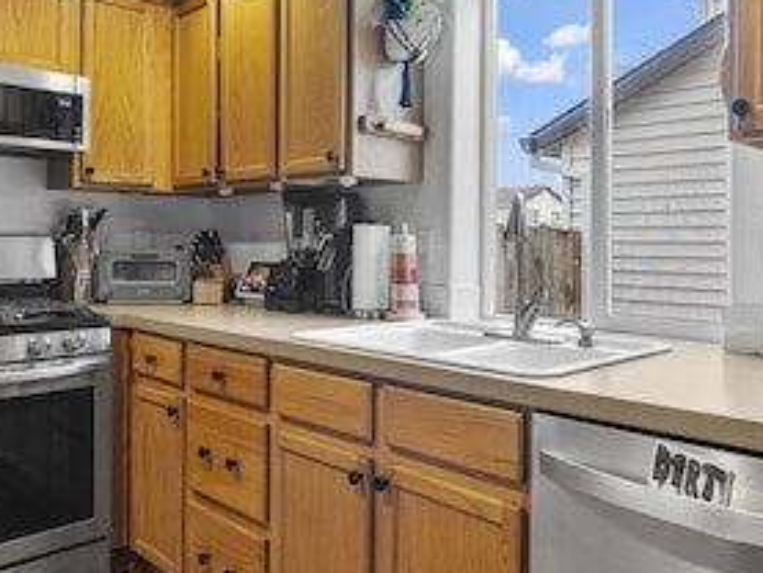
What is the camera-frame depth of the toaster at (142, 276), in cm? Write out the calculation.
Edge pixels: (93, 275), (191, 274)
True span parallel to the image plane ≈ 39.0 cm
Span in pixels = √((191 − 93)² + (275 − 274)²) = 98 px
Focal length ≈ 770 px
Depth = focal length × true span / span in pixels = 770 × 39.0 / 98 = 306.4 cm
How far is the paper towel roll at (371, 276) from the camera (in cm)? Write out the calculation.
Edge pixels: (371, 222), (371, 317)
True span parallel to the image plane ≈ 31.8 cm
Span in pixels = 317 − 222 = 95 px
Depth = focal length × true span / span in pixels = 770 × 31.8 / 95 = 257.7 cm
